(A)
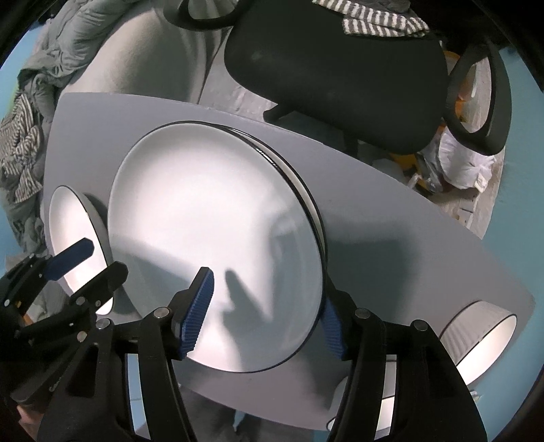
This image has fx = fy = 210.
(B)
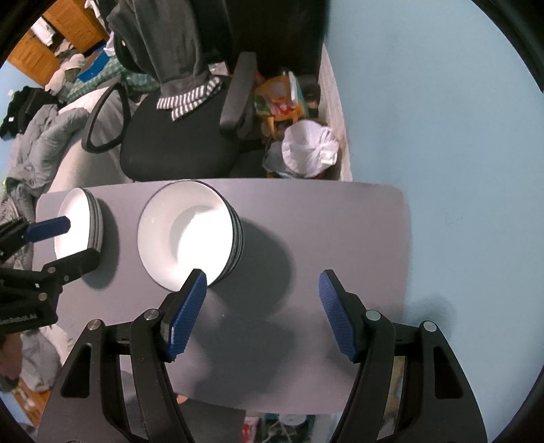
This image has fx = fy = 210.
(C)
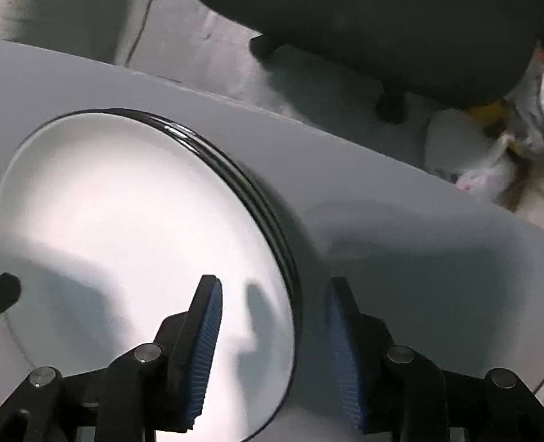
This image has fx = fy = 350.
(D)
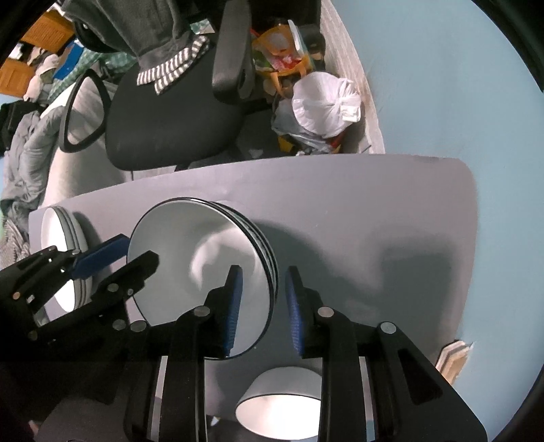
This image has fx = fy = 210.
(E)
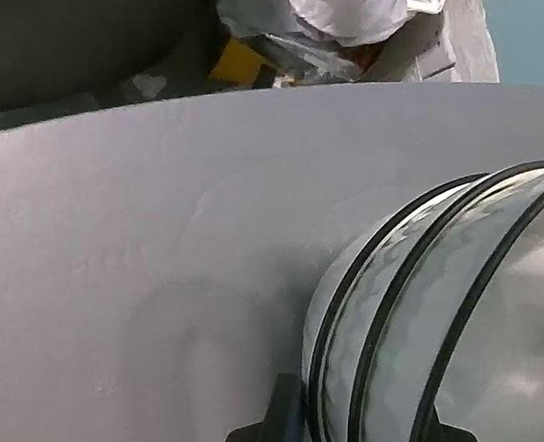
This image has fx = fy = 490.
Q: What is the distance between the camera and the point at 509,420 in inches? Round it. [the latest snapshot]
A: approx. 5 inches
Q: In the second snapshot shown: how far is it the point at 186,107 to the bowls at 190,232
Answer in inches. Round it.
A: approx. 20 inches
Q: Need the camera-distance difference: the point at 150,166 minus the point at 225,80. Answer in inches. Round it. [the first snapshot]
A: approx. -24 inches
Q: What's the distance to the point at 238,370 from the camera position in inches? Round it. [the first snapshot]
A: approx. 4 inches
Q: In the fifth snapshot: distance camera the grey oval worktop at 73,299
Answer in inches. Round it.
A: approx. 6 inches
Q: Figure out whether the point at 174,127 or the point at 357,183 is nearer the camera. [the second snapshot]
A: the point at 357,183
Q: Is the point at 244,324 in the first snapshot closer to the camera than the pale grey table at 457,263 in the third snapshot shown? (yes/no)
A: yes
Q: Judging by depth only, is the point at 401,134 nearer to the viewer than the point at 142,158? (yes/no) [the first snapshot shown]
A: no
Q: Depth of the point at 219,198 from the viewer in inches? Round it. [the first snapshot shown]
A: approx. 4 inches
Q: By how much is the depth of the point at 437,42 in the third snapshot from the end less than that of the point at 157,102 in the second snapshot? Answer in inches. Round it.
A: 11 inches
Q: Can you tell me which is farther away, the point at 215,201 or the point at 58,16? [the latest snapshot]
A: the point at 58,16
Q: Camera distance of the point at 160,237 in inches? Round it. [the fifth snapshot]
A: approx. 6 inches
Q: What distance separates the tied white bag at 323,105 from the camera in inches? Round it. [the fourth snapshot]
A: approx. 18 inches
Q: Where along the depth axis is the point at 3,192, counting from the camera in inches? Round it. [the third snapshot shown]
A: approx. 6 inches
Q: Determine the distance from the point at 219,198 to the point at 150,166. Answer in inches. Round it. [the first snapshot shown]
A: approx. 2 inches
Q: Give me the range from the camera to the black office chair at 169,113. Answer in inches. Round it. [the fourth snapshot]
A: approx. 17 inches
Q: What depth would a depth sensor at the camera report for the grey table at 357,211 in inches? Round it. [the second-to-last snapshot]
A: approx. 7 inches
